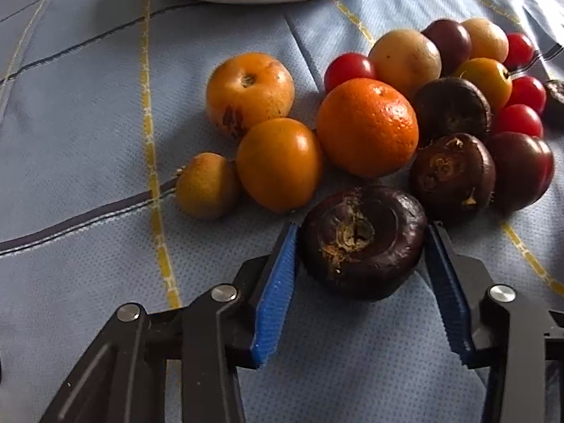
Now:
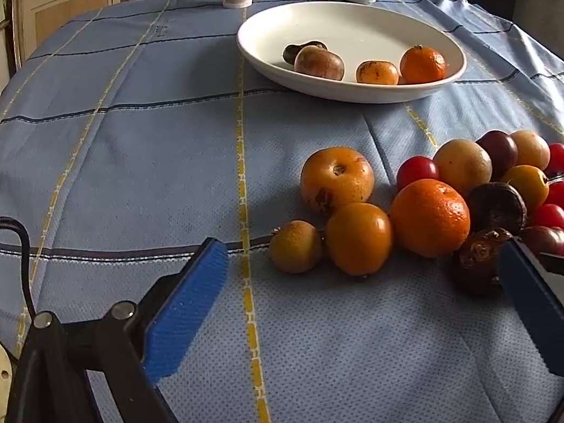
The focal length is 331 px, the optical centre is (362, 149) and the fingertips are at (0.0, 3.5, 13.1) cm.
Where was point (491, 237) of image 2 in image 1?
[454, 147]
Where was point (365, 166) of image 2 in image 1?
[280, 72]
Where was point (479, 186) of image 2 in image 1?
[427, 84]
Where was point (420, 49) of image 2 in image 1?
out of view
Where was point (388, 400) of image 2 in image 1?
[341, 369]
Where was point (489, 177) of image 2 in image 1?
[438, 73]
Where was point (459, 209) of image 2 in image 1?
[402, 113]
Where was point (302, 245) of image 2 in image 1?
[211, 184]
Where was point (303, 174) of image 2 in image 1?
[208, 92]
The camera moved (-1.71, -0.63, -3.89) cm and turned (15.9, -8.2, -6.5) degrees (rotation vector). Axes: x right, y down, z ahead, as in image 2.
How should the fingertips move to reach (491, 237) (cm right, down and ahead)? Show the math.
In image 1: (454, 147)
Lens distortion: too large to triangulate
Depth: about 17.6 cm
Right of the camera: about 7.5 cm
Down from the camera: about 5.1 cm
Offset = (right, down, depth) - fingertips = (7.5, 5.1, 17.6) - (0.0, 3.5, 13.1) = (7.5, 1.6, 4.5) cm
Between the fingers? no
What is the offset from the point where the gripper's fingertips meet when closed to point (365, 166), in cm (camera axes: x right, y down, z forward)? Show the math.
In image 1: (280, 72)
Lens distortion: too large to triangulate
Depth: about 20.1 cm
Right of the camera = (x - centre x) * depth / focal length = (365 - 362) * 20.1 / 331 = 0.2 cm
Down from the camera = (y - centre y) * depth / focal length = (166 - 149) * 20.1 / 331 = 1.0 cm
Offset = (right, down, depth) - fingertips = (0.2, 1.0, 20.1) - (0.0, 3.5, 13.1) = (0.2, -2.5, 7.0) cm
Between the fingers? no
